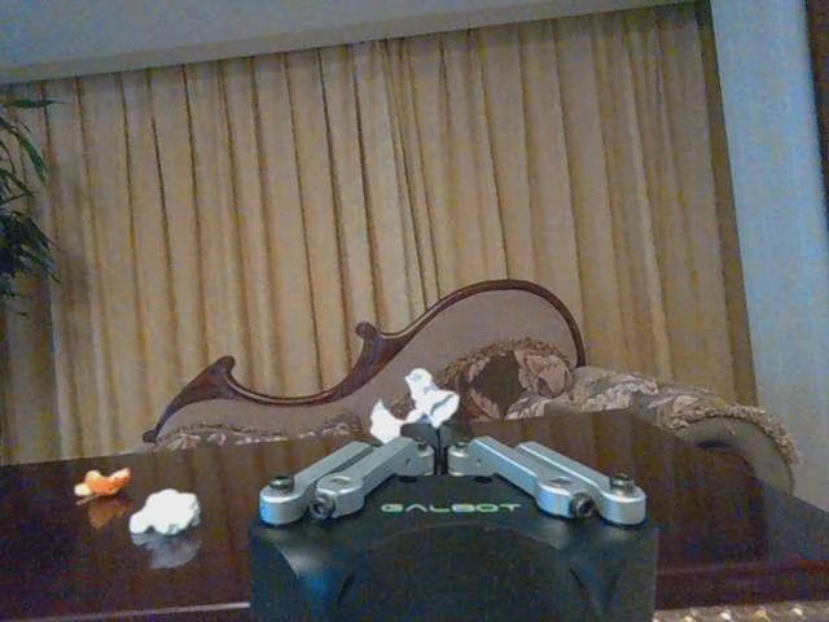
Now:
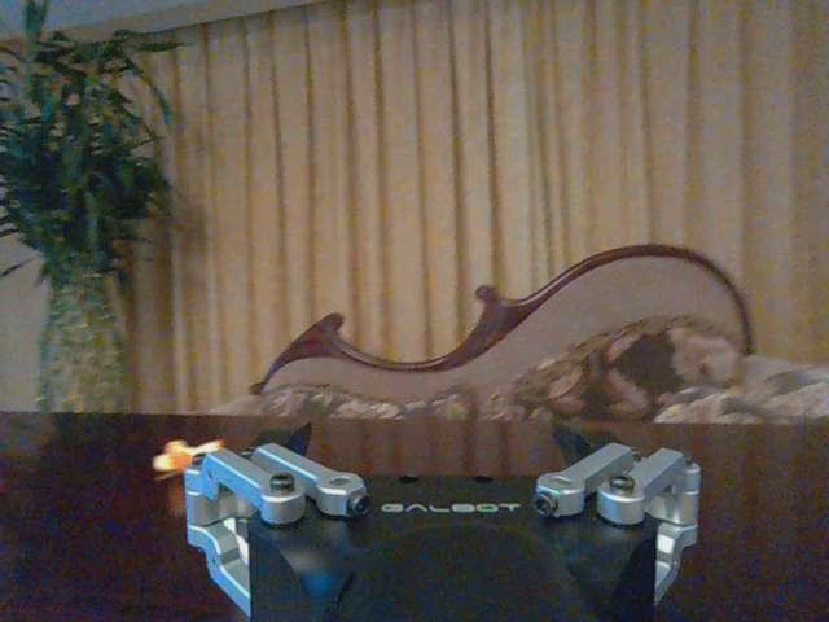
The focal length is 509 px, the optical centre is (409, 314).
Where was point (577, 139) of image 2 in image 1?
[439, 189]
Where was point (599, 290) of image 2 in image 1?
[460, 321]
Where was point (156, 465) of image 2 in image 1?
[76, 492]
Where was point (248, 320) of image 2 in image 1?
[136, 369]
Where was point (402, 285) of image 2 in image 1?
[291, 325]
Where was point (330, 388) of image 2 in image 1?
[225, 427]
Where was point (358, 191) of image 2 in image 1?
[244, 238]
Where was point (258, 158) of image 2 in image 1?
[141, 209]
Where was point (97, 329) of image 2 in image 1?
out of view
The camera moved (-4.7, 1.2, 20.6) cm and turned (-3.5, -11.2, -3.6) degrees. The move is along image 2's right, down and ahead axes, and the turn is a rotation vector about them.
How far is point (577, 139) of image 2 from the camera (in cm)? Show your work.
Match in image 1: (439, 189)
Lens distortion: small
Corrected for the turn = (439, 189) rotated by (3.5, 11.2, 3.6) degrees = (552, 156)
Shift in x = 552 - 577 = -25 px
Pixels from centre = 552 - 409 = 143 px
Depth = (focal length * move right - pixels from centre * move ahead) / shift = (509 * (-4.7) - 143 * 20.6) / (-25) = (-2392.3 - 2945.8) / (-25) = -5338.1 / (-25) = 213.5 cm
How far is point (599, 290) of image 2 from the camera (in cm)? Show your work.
Match in image 1: (460, 321)
Lens distortion: small
Corrected for the turn = (460, 321) rotated by (3.5, 11.2, 3.6) degrees = (564, 296)
Shift in x = 564 - 599 = -35 px
Pixels from centre = 564 - 409 = 155 px
Depth = (focal length * move right - pixels from centre * move ahead) / shift = (509 * (-4.7) - 155 * 20.6) / (-35) = (-2392.3 - 3193) / (-35) = -5585.3 / (-35) = 159.6 cm
